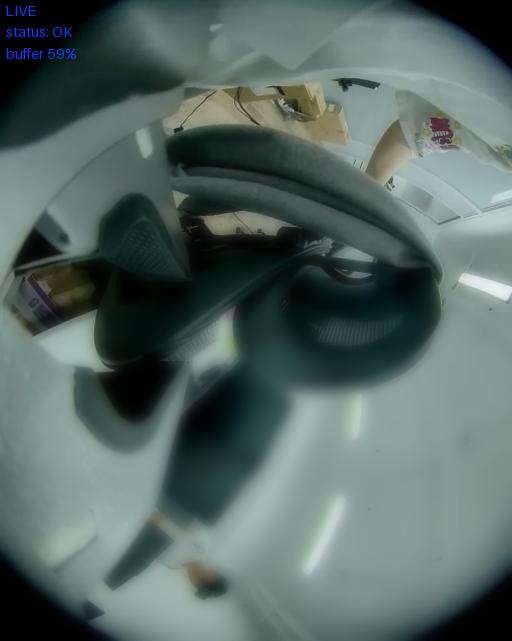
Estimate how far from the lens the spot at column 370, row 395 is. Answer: 2.84 m
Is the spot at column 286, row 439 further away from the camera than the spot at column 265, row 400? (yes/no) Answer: yes
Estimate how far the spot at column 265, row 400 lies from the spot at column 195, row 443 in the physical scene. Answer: 0.29 m
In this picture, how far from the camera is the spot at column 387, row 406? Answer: 2.13 m
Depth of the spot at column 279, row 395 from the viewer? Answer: 0.58 m
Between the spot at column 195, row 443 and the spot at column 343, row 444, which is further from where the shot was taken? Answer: the spot at column 343, row 444
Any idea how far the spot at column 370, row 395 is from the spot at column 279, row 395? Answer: 3.71 m
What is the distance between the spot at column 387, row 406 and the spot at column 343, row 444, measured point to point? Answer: 1.28 m
